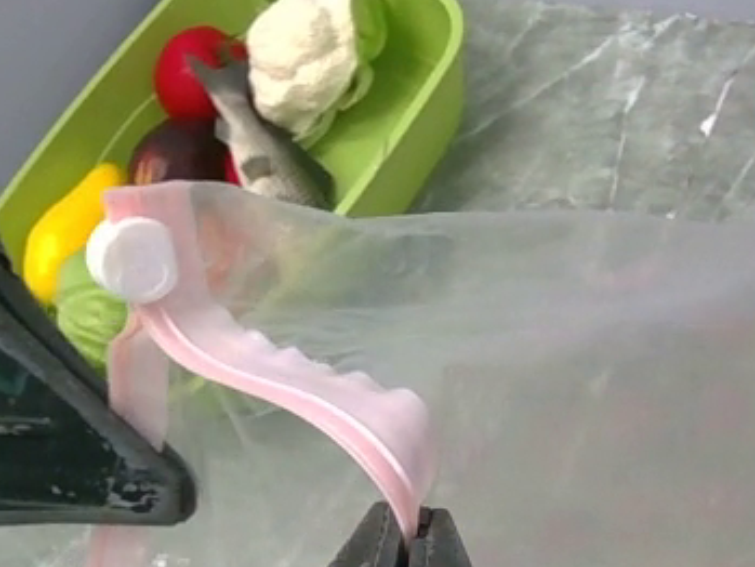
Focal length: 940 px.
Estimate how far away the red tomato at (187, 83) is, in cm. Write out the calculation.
Physical size ≈ 7.6 cm
Opposite edges: (171, 117), (216, 29)
Size in pixels = sqrt((216 - 171)^2 + (117 - 29)^2) = 99 px
Distance from the camera = focal length * physical size / size in pixels = 940 * 7.6 / 99 = 72.2 cm
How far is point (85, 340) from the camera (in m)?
0.618
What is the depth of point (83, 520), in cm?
23.8
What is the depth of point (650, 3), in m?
0.664
